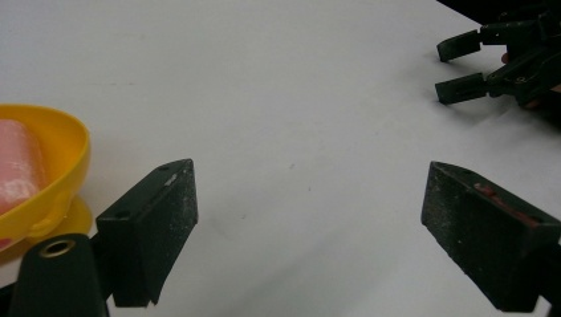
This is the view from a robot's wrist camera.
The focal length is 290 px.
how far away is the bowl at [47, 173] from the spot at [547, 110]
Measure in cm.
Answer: 44.1 centimeters.
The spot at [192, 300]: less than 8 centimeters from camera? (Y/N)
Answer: N.
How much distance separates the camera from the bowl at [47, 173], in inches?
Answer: 5.6 inches.
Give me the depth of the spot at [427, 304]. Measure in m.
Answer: 0.169 meters.
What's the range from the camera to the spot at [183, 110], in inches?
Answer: 9.1 inches.
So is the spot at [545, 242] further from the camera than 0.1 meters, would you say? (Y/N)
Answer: N.
